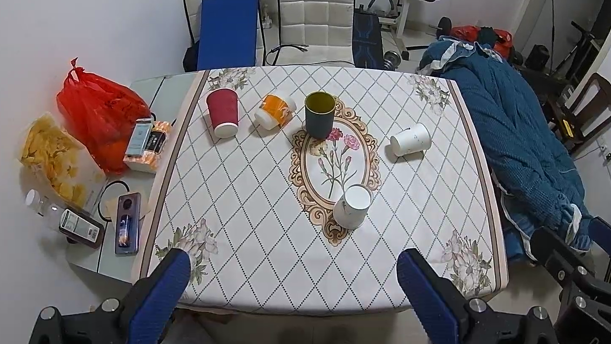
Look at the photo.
(1) To list the red paper cup at (222, 111) after the dark green cup at (320, 114) when naming things across the image from one edge to the other, which edge, right or left, do you begin at?
A) left
B) right
Solution: B
(2) Which side of the dark green cup at (320, 114) needs a block so the phone can't slide sideways into it, left or right, from the camera's view?
A) right
B) left
Solution: B
(3) Suppose the phone stays put and the orange-and-white cup at (274, 110) gets nudged toward it. Seen from the camera, does the orange-and-white cup at (274, 110) slide right or left?
A) left
B) right
Solution: A
(4) If y counts upward from the bottom of the image, does max(y of the phone, y of the red paper cup at (222, 111)) equal the y of the phone?
A) no
B) yes
Solution: A
(5) To make space for a caption beside the red paper cup at (222, 111), away from the white paper cup at (410, 140), should the image be padded on the right or left edge?
A) left
B) right
Solution: A
(6) If the photo were read like a map with north at the top, which of the red paper cup at (222, 111) or the phone would be further south?
A) the red paper cup
B) the phone
Solution: B
